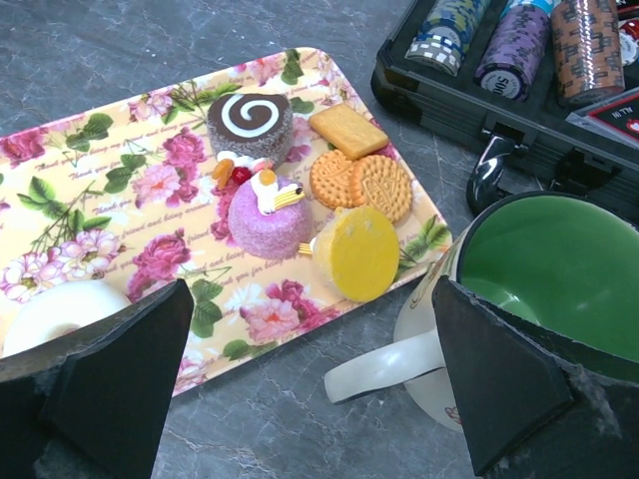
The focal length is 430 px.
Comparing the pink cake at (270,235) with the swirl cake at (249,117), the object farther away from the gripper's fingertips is the swirl cake.
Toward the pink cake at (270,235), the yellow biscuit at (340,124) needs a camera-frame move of 5 cm to the left, 8 cm down and 5 cm back.
